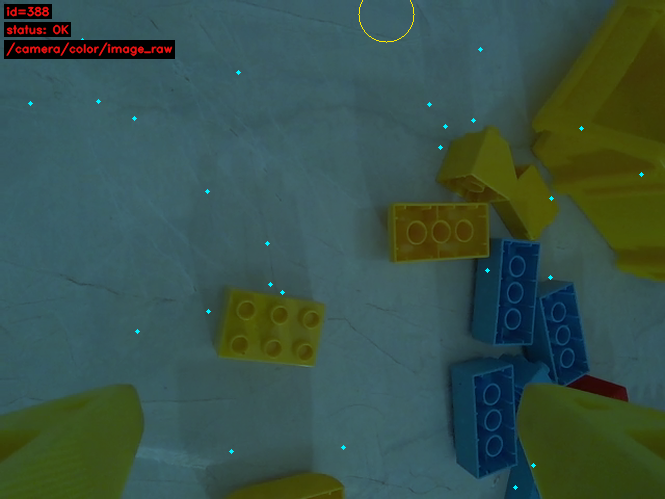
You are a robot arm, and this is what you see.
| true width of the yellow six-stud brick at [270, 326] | 3.2 cm |
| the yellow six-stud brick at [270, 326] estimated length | 4.8 cm |
